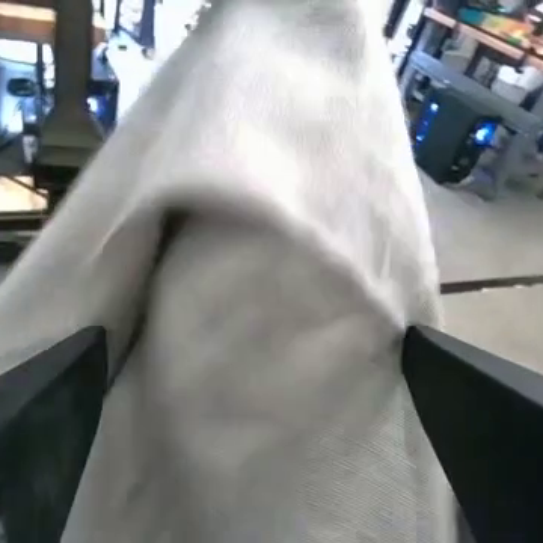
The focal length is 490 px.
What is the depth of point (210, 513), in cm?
11.0
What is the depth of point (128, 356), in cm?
11.6
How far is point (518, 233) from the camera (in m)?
3.005
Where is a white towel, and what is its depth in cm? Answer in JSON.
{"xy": [234, 240], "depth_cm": 10.5}
